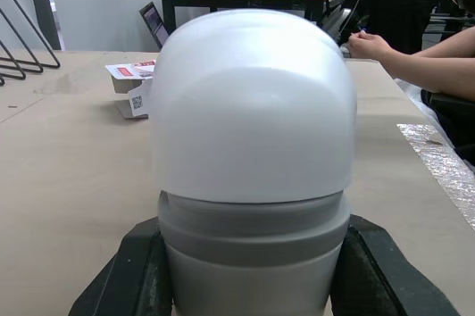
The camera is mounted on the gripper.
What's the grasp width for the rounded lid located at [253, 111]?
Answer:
About 1.6 inches, judging by the image.
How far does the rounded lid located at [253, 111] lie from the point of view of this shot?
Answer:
Roughly 2.4 inches.
